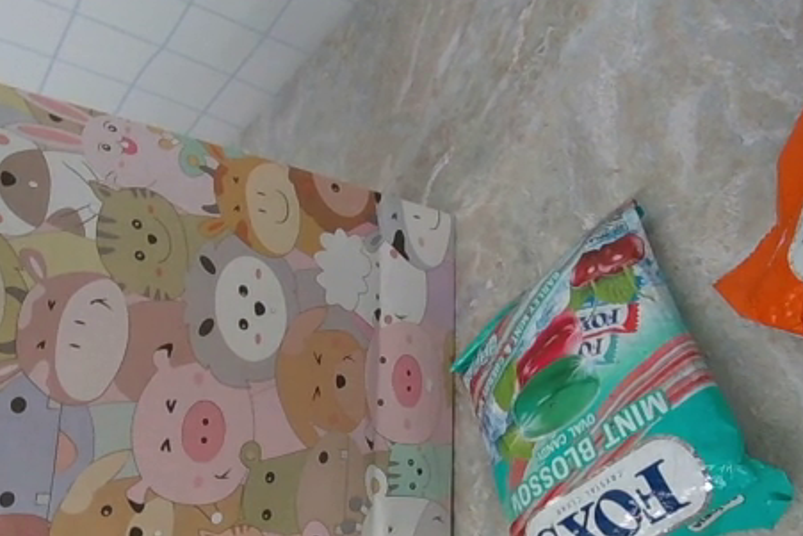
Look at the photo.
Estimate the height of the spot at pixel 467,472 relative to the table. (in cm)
Its height is 0.0cm.
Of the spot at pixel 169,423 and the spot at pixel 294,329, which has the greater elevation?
It's the spot at pixel 169,423.
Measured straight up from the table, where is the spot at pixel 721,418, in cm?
Its height is 2.5cm.
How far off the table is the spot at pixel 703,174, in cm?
Its height is 0.0cm.
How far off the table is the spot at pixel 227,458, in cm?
Its height is 14.5cm.
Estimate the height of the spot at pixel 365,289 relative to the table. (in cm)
It's 6.9cm up.
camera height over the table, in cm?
The camera is at 27.0cm.
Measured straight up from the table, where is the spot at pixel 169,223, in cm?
Its height is 18.0cm.
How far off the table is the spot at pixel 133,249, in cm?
Its height is 19.5cm.
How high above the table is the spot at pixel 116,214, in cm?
Its height is 20.4cm.
